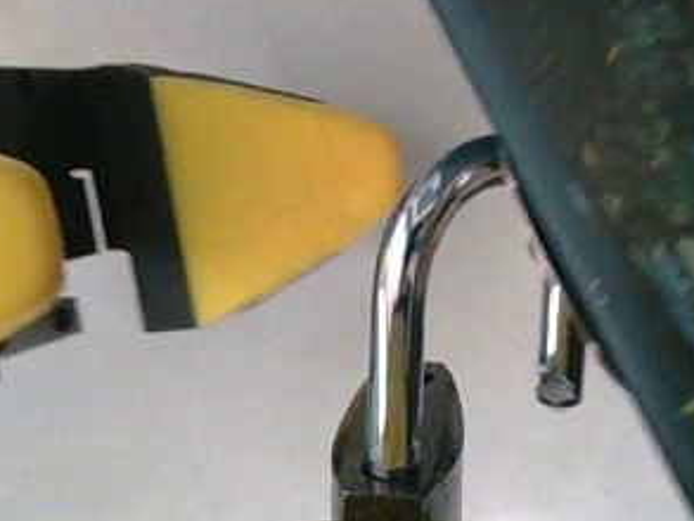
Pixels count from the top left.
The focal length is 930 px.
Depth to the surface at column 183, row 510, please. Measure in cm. 30.7
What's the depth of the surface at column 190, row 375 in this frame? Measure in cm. 31.1
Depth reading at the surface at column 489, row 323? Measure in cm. 22.6
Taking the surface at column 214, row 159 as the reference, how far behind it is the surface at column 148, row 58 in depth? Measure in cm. 14.6
